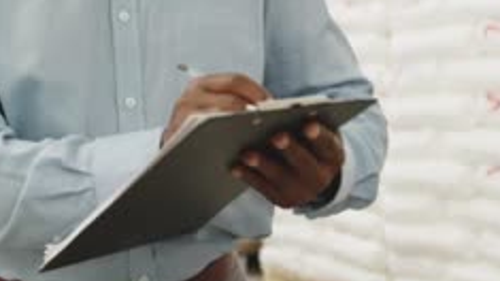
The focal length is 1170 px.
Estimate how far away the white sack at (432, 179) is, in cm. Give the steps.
Opposite edges: (383, 171), (472, 182)
True size ≈ 39.5 cm
Apparent size = sqrt((472 - 383)^2 + (182 - 171)^2) = 90 px
Distance = focal length * true size / apparent size = 1170 * 39.5 / 90 = 513.5 cm
